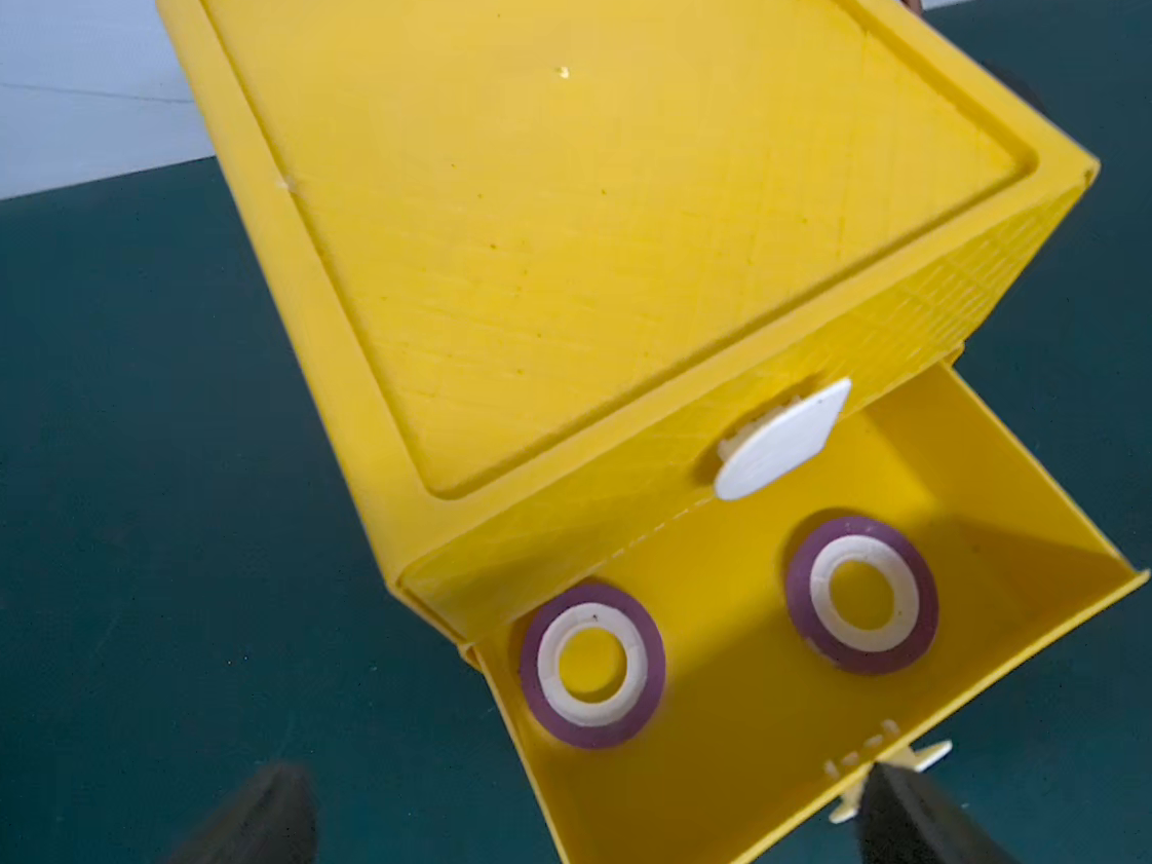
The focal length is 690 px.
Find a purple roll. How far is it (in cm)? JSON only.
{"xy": [876, 652], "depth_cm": 24.1}
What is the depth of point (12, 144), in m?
0.466
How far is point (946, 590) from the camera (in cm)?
25.6
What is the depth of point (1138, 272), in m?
0.398
